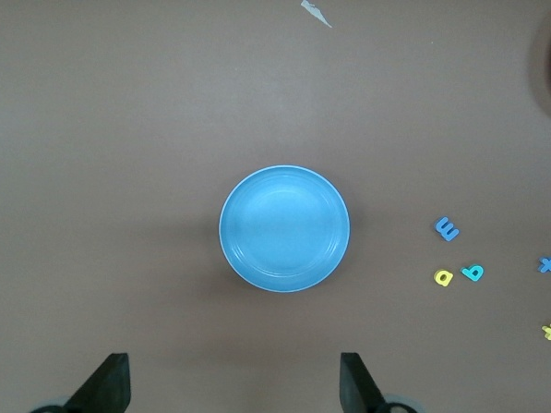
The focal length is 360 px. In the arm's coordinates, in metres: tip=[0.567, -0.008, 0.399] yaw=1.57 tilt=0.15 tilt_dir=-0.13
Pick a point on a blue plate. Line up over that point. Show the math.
Blue plate: at (283, 224)
Spot straight below the gripper: (256, 205)
Error right in the image ≈ 0.042 m
Error up in the image ≈ -0.029 m
Image right, in the arm's axes = (cos(yaw), sin(yaw)) = (cos(1.57), sin(1.57)) = (0.001, 1.000)
Image up, in the arm's axes = (-sin(yaw), cos(yaw)) = (-1.000, 0.001)
Move = error right × image right + error up × image up = 0.042 × (0.001, 1.000) + (-0.029) × (-1.000, 0.001) = (0.029, 0.042) m
New position = tip + move = (0.567, -0.008) + (0.029, 0.042) = (0.596, 0.034) m
Distance to move = √(0.029² + 0.042²) = 0.051 m
Lined up already (within 0.02 m)? 0.051 ≥ 0.02, so no
